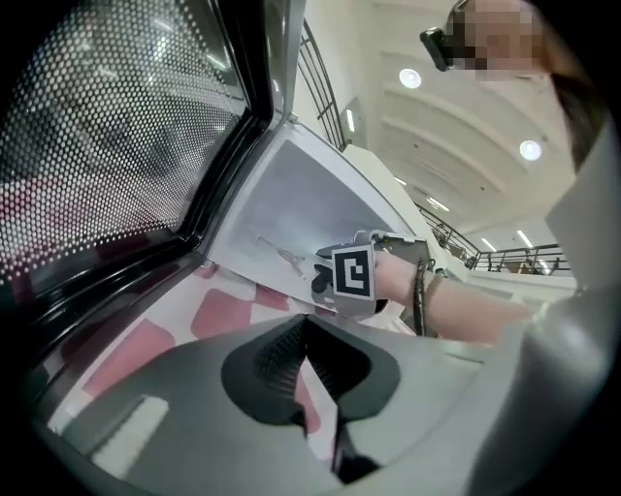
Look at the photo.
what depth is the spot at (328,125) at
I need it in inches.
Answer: approx. 110.8 inches
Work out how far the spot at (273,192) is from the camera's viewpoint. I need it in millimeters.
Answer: approx. 202 millimeters
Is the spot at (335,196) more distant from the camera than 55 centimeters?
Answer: no
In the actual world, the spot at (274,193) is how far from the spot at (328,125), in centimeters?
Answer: approx. 381.5 centimeters
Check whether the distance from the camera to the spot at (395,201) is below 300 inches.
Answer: yes
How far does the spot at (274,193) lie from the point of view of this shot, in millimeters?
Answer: approx. 203 millimeters
